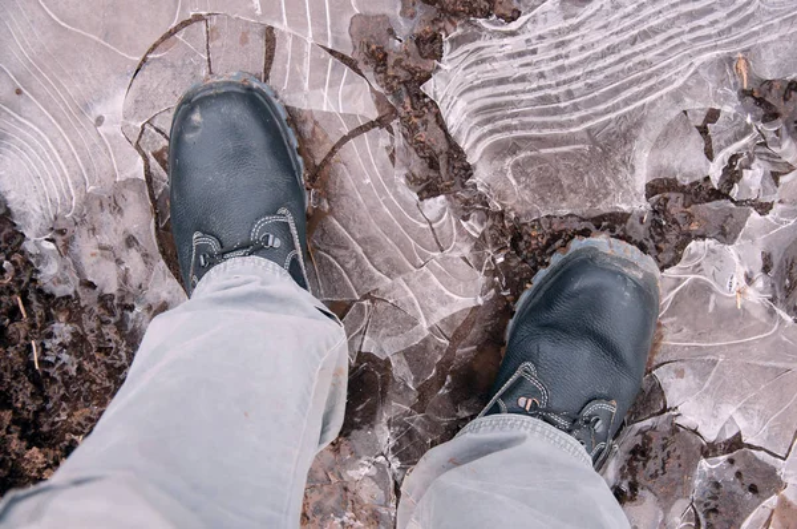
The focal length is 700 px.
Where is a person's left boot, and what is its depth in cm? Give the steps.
Pixel: (235, 181)
Endpoints: (222, 80), (243, 255)
Apparent size = √((243 − 222)² + (255 − 80)²) = 176 px
Real size ≈ 14.0 cm
Distance = focal length × real size ÷ apparent size = 700 × 14.0 ÷ 176 = 55.7 cm
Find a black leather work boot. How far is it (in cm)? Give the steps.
Pixel: (582, 342)
Endpoints: (553, 424), (617, 241)
Apparent size = √((617 − 553)² + (424 − 241)²) = 194 px
Real size ≈ 15.5 cm
Distance = focal length × real size ÷ apparent size = 700 × 15.5 ÷ 194 = 55.9 cm
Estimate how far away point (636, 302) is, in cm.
55.6
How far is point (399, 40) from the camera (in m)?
0.562
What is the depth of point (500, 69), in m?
0.558
